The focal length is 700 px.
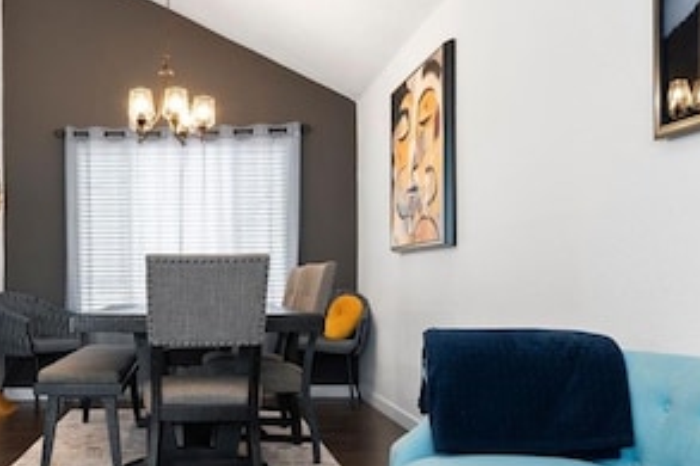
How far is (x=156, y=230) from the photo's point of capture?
562 cm

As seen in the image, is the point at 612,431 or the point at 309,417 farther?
the point at 309,417

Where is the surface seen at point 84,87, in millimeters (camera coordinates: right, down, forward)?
(-2189, -1213, 5558)

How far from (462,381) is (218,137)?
4.23 metres

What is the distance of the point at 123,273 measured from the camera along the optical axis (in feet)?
18.1

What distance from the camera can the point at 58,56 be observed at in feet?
18.1

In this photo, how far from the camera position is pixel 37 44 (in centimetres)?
550

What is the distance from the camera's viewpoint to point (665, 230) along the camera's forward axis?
7.30 ft

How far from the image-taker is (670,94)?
2181 millimetres

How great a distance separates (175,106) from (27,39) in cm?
224

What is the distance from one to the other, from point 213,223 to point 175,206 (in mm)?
347

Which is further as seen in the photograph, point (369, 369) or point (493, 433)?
point (369, 369)

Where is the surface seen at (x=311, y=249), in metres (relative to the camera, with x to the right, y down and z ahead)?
(-0.35, 0.15, 5.91)

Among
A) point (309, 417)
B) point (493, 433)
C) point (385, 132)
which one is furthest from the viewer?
point (385, 132)

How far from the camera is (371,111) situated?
557 centimetres

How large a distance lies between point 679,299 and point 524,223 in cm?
100

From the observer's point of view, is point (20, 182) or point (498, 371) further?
point (20, 182)

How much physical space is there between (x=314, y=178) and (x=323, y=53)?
105cm

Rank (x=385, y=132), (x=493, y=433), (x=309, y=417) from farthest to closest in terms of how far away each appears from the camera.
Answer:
(x=385, y=132) → (x=309, y=417) → (x=493, y=433)

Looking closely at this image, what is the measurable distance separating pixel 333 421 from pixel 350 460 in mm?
1088

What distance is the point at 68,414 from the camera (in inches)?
177

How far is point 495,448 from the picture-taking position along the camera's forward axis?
6.29 ft

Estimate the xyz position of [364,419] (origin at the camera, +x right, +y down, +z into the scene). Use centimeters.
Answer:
(7, 125, 473)
